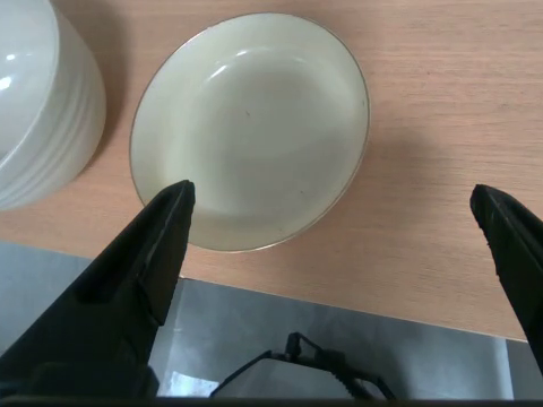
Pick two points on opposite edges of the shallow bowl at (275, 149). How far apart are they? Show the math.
Actual size ≈ 14.7 cm
Edges: (167, 59), (337, 201)
Apparent size = √((337 - 167)² + (201 - 59)²) = 222 px
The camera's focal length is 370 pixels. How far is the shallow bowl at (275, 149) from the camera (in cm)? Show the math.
Depth = focal length · actual size / apparent size = 370 · 14.7 / 222 = 24.5 cm
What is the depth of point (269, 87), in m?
0.256
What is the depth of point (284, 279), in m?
0.224
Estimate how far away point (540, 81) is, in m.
0.226
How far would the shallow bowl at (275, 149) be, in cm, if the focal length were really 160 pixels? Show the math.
Depth = focal length · actual size / apparent size = 160 · 14.7 / 222 = 10.6 cm
